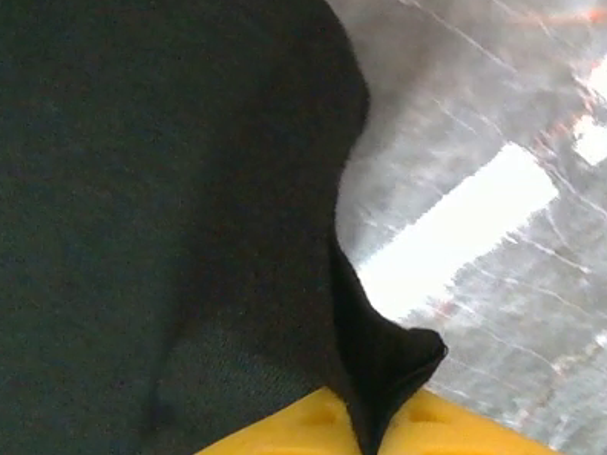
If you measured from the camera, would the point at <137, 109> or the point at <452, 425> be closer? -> point at <452, 425>
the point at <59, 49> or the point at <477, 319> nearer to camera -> point at <59, 49>
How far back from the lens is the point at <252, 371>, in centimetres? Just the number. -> 16.3
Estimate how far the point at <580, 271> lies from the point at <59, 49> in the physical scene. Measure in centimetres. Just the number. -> 13.4
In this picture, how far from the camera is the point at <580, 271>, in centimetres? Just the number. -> 14.7
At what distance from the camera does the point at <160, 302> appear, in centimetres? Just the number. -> 16.0
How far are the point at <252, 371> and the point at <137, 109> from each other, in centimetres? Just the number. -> 7.3
